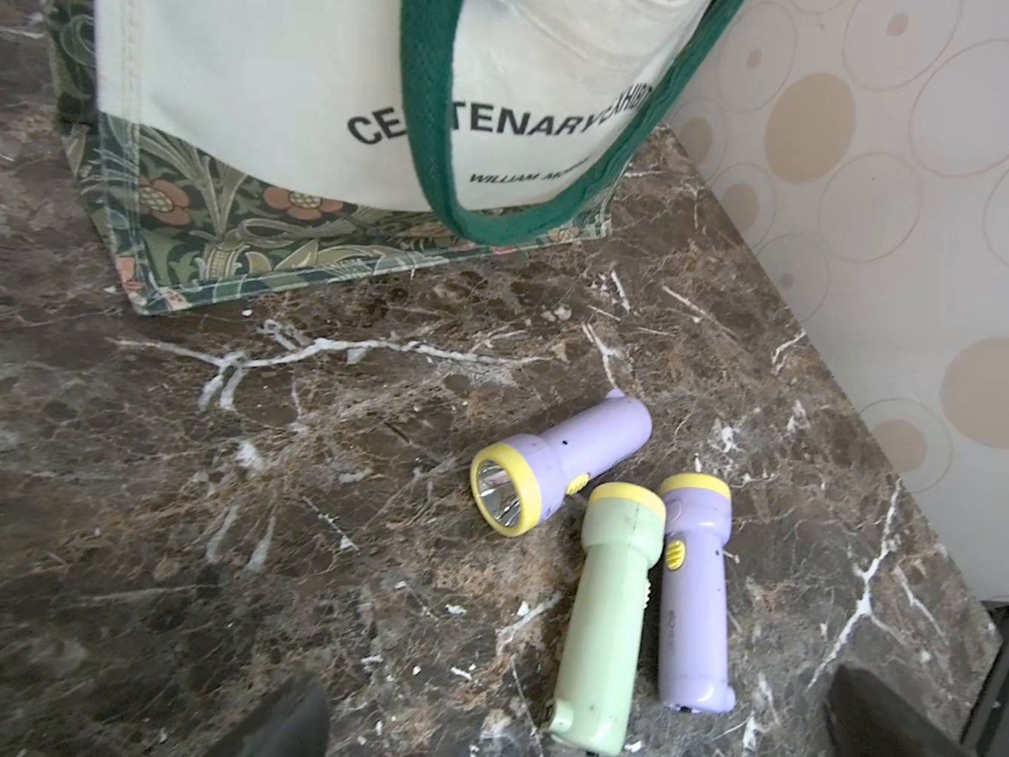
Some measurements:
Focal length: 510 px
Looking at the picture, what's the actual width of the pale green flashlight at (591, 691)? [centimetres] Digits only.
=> 3.6
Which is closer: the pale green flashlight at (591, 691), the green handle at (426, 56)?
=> green handle
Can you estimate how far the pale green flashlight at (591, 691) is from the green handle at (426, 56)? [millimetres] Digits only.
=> 237
